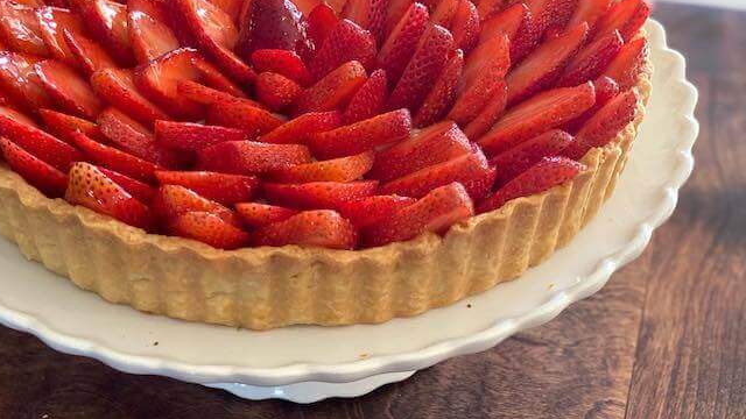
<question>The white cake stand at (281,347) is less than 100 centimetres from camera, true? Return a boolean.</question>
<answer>True</answer>
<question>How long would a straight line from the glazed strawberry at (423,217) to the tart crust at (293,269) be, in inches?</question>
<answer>1.9 inches.</answer>
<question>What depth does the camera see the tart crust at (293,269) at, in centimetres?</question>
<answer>69.9 centimetres.</answer>
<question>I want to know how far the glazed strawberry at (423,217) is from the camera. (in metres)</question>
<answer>0.699 metres.</answer>
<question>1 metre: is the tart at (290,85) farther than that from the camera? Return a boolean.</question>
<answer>False</answer>
